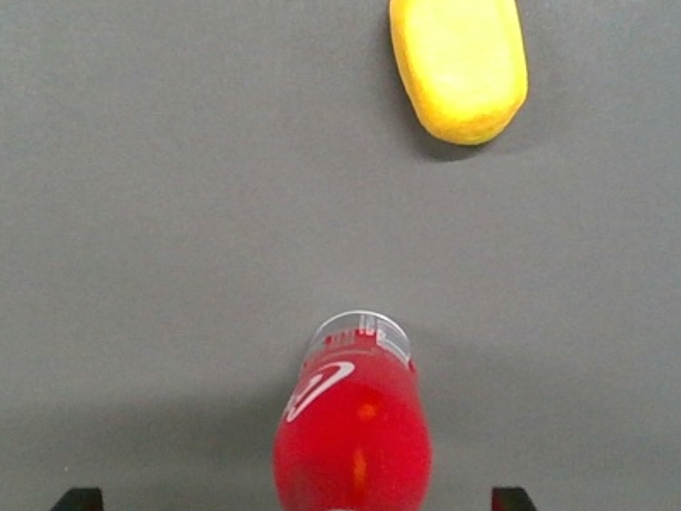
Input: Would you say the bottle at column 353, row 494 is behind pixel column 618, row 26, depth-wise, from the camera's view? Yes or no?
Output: no
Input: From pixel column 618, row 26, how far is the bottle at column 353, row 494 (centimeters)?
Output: 24.3 centimeters
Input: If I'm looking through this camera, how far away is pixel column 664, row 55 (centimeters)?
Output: 29.8 centimeters
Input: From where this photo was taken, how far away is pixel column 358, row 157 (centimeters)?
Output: 30.7 centimeters
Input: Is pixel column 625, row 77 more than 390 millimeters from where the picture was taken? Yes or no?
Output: no
